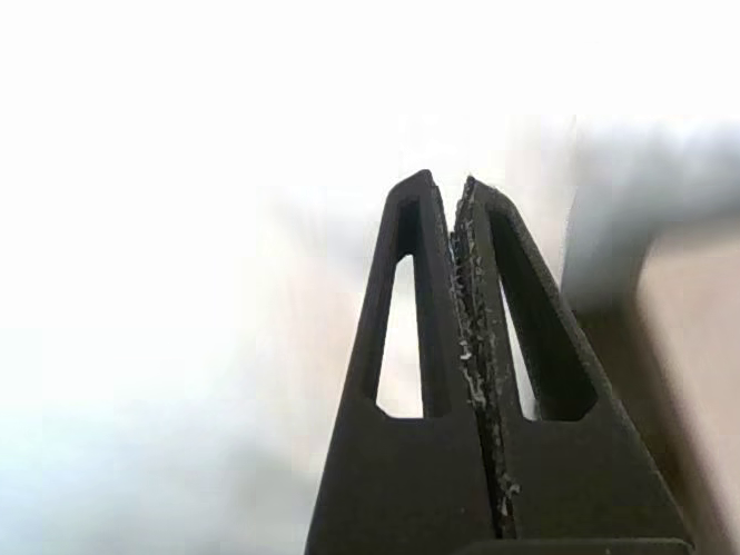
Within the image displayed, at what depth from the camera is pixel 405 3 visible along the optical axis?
22.4 centimetres

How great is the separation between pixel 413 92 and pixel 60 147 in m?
0.113

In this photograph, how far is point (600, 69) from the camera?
0.291 metres

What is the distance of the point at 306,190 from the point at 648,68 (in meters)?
0.159

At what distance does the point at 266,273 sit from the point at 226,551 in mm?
122

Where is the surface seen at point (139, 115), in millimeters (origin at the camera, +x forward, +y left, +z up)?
(227, 73, 52)

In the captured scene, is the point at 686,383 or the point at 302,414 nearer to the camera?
the point at 302,414

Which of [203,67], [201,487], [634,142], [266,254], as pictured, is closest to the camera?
[203,67]

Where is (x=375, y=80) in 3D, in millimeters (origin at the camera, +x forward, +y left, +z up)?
(229, -2, 64)

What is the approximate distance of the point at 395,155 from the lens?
0.785ft

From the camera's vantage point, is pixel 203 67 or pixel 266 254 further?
pixel 266 254

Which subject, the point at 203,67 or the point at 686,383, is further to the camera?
the point at 686,383

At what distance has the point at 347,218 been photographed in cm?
24.7

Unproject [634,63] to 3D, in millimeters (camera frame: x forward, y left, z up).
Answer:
(292, -111, 90)

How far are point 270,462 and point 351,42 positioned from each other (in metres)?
0.151

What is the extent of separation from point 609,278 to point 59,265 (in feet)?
0.842

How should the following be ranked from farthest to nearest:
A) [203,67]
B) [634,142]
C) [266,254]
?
1. [634,142]
2. [266,254]
3. [203,67]

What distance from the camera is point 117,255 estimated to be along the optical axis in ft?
0.772

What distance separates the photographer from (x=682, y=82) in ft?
0.976

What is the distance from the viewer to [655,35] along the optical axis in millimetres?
292

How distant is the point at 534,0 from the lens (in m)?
0.226

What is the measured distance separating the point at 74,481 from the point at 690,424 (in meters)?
0.242

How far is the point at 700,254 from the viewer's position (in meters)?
0.326
